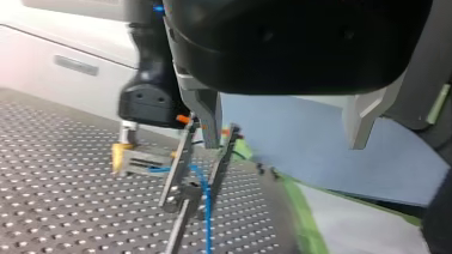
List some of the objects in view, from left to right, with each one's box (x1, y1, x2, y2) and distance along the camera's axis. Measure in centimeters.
- white cabinet: [0, 25, 135, 120]; 104.5 cm
- light blue sheet: [222, 95, 448, 205]; 93.2 cm
- green tape: [233, 139, 254, 161]; 75.8 cm
- green tape: [282, 176, 329, 254]; 48.3 cm
- green tape: [426, 84, 451, 125]; 110.4 cm

